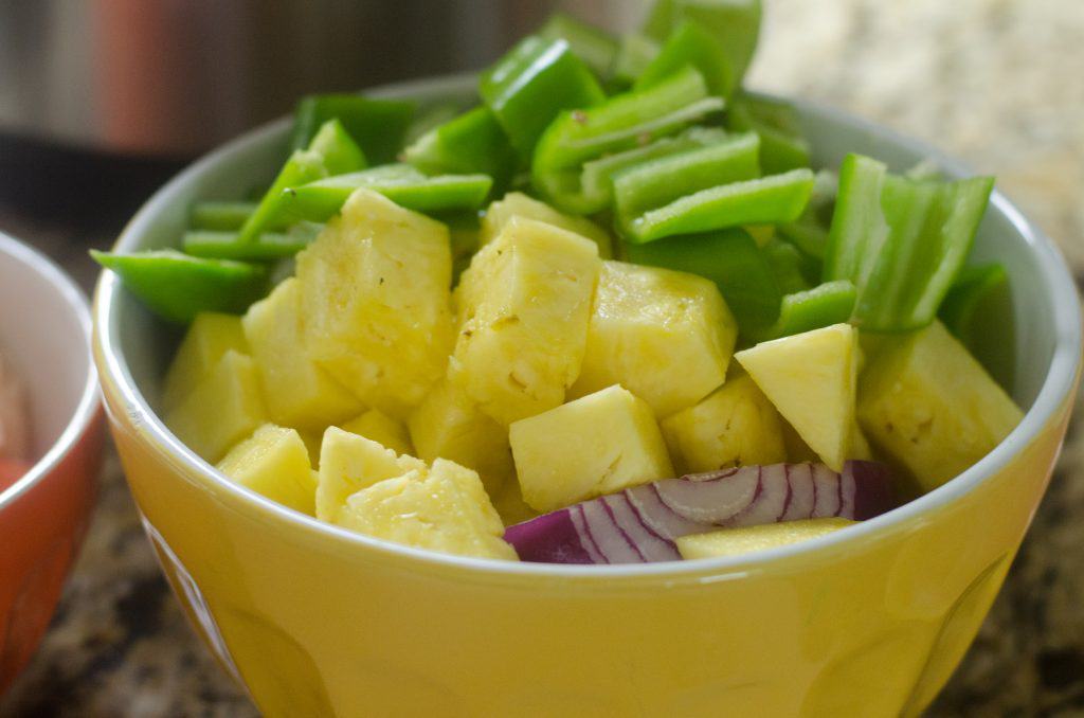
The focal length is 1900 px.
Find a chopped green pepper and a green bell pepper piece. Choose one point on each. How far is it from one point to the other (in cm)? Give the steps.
Chopped green pepper: at (725, 207), depth ≈ 30.7 cm
Green bell pepper piece: at (392, 187), depth ≈ 31.6 cm
Difference in the image plane ≈ 5.5 cm
Depth difference = 31.6 - 30.7 = 0.9 cm
Distance = √(difference in the image plane² + depth difference²) = √(5.5² + 0.9²) = 5.6 cm
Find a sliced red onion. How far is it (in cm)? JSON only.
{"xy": [699, 509], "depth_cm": 28.3}
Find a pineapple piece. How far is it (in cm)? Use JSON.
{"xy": [379, 302], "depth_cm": 30.1}
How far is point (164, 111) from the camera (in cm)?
40.6
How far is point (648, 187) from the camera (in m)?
0.319
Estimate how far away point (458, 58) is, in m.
0.415
